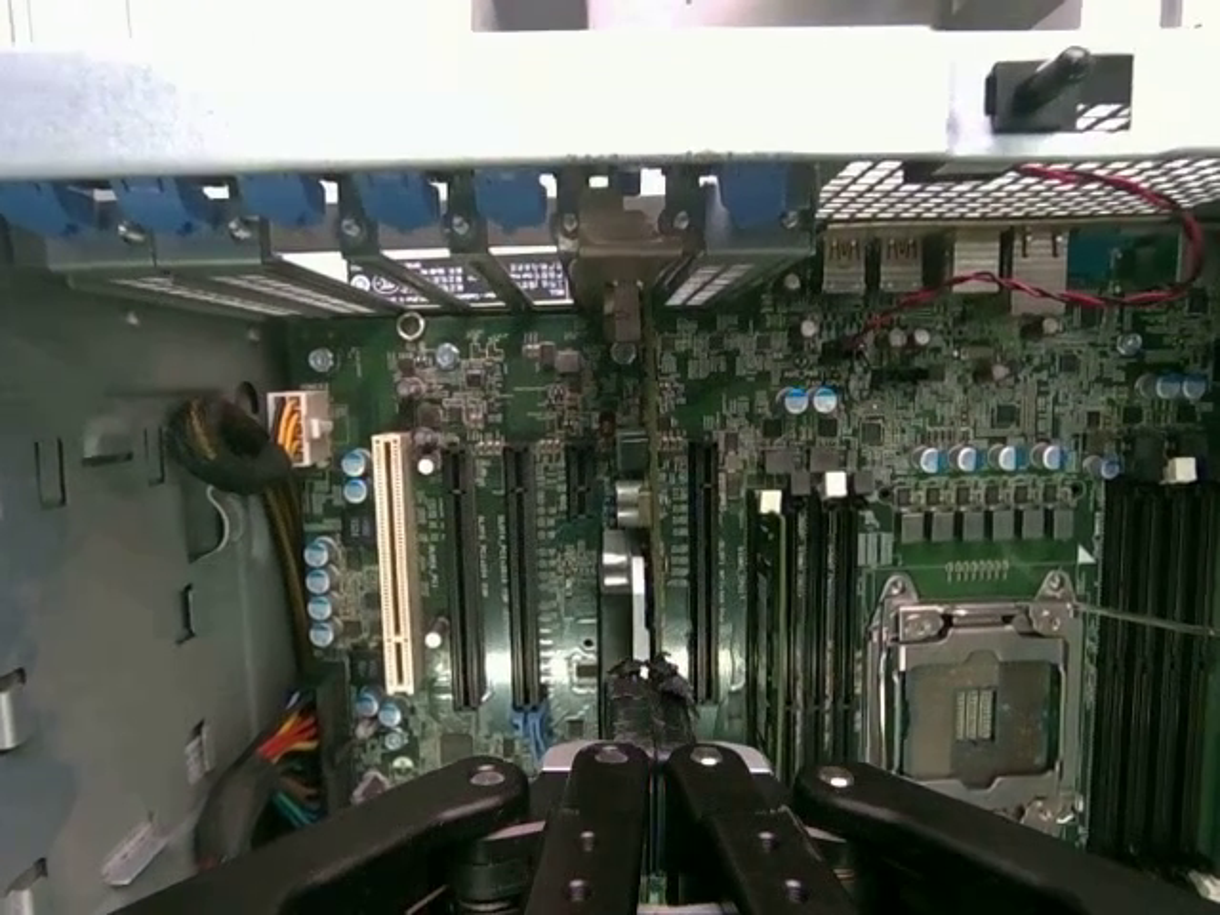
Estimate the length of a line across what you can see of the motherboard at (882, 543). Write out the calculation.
Actual size: about 31.1 cm
Edge pixels: (301, 490), (1207, 574)
Size in the image = sqrt((1207 - 301)^2 + (574 - 490)^2) = 910 px
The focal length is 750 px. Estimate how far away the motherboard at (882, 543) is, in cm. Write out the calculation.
Distance from the camera = focal length * actual size / size in the image = 750 * 31.1 / 910 = 25.6 cm
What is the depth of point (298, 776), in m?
0.23
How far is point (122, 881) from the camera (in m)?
0.17
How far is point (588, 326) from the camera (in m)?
0.25
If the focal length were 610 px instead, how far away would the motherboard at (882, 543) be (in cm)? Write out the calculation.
Distance from the camera = focal length * actual size / size in the image = 610 * 31.1 / 910 = 20.8 cm
